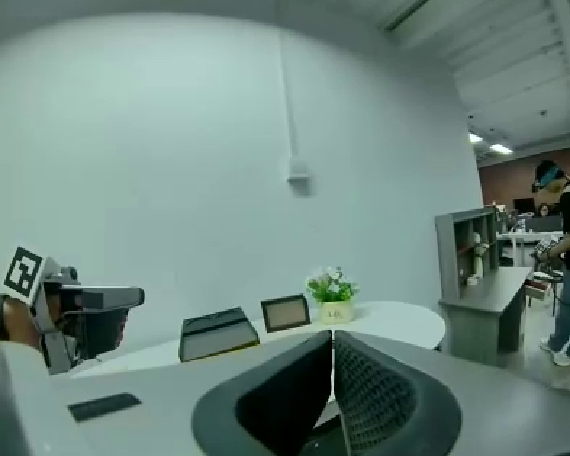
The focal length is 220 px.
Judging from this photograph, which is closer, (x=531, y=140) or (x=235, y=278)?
(x=235, y=278)

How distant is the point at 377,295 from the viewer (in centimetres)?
106.8

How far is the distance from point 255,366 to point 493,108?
3.97m

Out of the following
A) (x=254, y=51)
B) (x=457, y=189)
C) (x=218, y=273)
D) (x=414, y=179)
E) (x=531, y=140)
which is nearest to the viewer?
(x=218, y=273)

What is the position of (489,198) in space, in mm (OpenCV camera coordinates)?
(4190, -642, 3283)

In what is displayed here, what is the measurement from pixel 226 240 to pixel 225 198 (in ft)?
0.53

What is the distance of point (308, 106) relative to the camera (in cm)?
99.9

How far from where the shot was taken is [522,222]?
222.9cm

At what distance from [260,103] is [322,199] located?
0.52 meters

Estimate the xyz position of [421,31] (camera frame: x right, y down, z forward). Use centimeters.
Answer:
(91.8, -148.8, 107.9)

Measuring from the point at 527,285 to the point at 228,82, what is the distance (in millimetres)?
2512

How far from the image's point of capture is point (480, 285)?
1.26 meters

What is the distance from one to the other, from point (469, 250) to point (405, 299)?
843 millimetres

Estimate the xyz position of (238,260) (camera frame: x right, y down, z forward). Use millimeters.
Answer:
(-181, 126, 860)

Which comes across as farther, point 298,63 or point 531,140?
point 531,140

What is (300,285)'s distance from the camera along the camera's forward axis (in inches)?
36.79

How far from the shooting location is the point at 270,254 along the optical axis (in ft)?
2.96

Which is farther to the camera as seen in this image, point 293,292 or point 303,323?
point 293,292

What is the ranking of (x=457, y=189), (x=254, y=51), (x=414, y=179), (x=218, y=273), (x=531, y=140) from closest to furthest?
1. (x=218, y=273)
2. (x=254, y=51)
3. (x=414, y=179)
4. (x=457, y=189)
5. (x=531, y=140)

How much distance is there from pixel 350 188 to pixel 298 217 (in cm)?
32.5

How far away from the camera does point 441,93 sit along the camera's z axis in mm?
1465

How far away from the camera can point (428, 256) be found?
1.24 metres

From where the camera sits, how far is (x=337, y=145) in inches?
40.98
